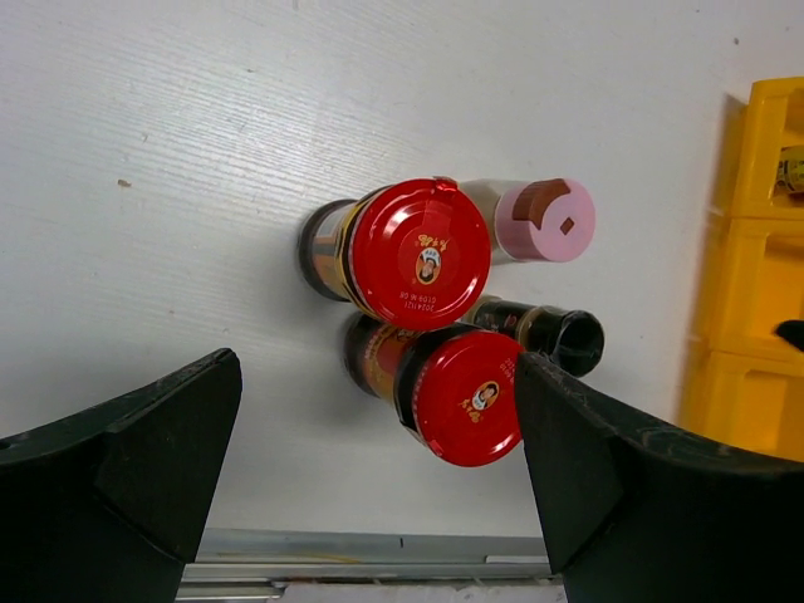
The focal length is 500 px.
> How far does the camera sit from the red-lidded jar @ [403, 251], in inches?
8.2
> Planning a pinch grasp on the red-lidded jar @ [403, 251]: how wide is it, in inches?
2.4
